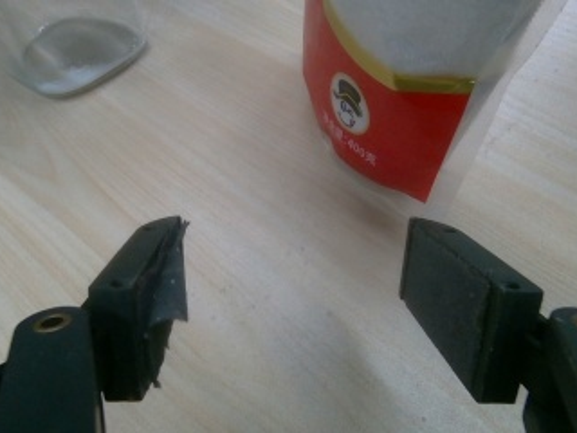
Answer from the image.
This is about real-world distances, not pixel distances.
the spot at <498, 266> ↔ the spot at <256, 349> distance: 8.2 cm
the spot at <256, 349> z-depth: 13.1 cm
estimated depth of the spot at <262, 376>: 12.7 cm
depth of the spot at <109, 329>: 6.3 cm
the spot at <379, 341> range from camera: 13.3 cm
